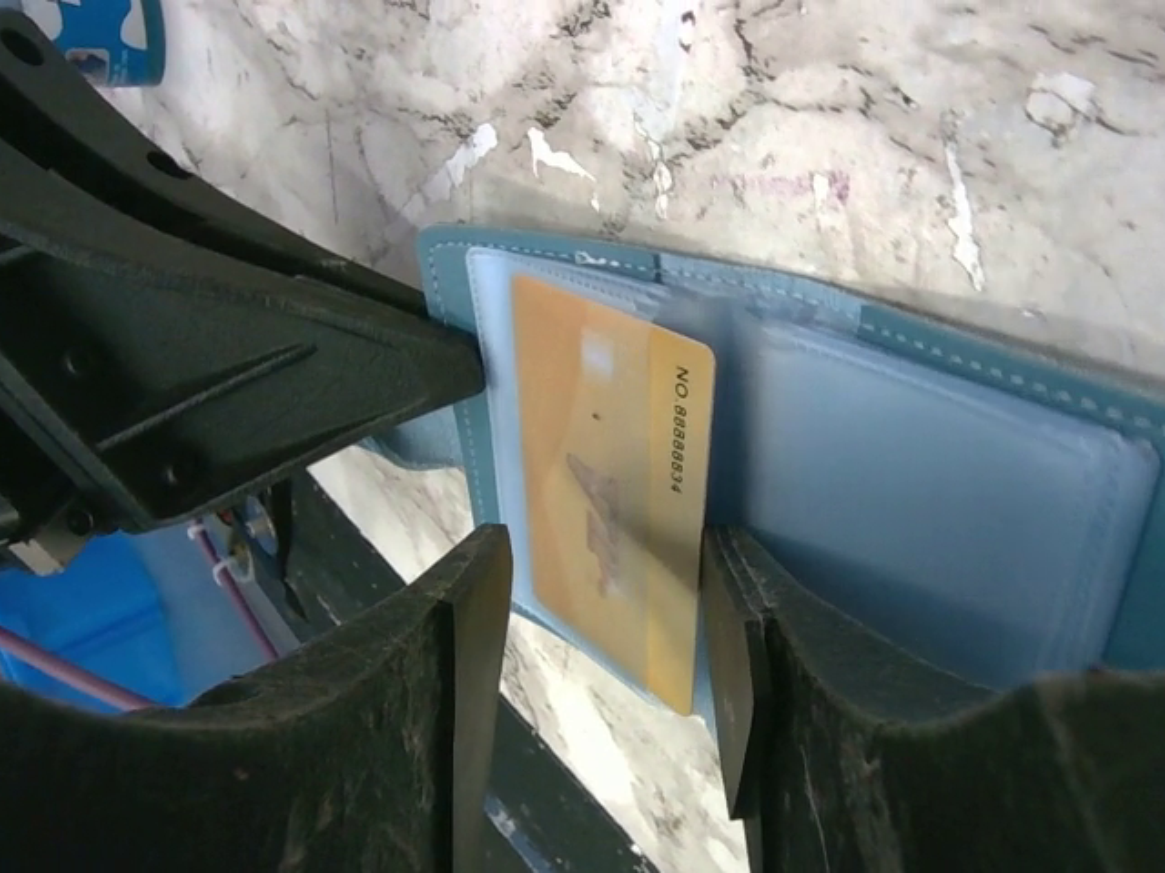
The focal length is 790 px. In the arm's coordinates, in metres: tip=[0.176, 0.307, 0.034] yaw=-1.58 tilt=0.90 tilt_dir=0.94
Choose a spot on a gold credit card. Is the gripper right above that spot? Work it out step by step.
Gold credit card: at (614, 377)
Where the gripper would land: (643, 522)
Gap right in the image ≈ -0.006 m
Gap up in the image ≈ 0.029 m
Image right, in the arm's axes = (cos(yaw), sin(yaw)) = (cos(-1.58), sin(-1.58)) = (-0.009, -1.000)
Image up, in the arm's axes = (-sin(yaw), cos(yaw)) = (1.000, -0.009)
Move = gap right × image right + gap up × image up = -0.006 × (-0.009, -1.000) + 0.029 × (1.000, -0.009) = (0.029, 0.006) m
New position = tip + move = (0.176, 0.307) + (0.029, 0.006) = (0.205, 0.313) m
Distance to move = √(0.029² + 0.006²) = 0.030 m
Lined up (within 0.02 m)? 0.030 ≥ 0.02, so no
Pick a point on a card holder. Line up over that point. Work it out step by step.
Card holder: at (1033, 513)
Where the gripper would land: (643, 522)
Gap right in the image ≈ 0.067 m
Gap up in the image ≈ 0.024 m
Image right, in the arm's axes = (cos(yaw), sin(yaw)) = (cos(-1.58), sin(-1.58)) = (-0.009, -1.000)
Image up, in the arm's axes = (-sin(yaw), cos(yaw)) = (1.000, -0.009)
Move = gap right × image right + gap up × image up = 0.067 × (-0.009, -1.000) + 0.024 × (1.000, -0.009) = (0.023, -0.067) m
New position = tip + move = (0.176, 0.307) + (0.023, -0.067) = (0.199, 0.240) m
Distance to move = √(0.023² + (-0.067)²) = 0.071 m
Lined up before the move (within 0.02 m)? 0.071 ≥ 0.02, so no
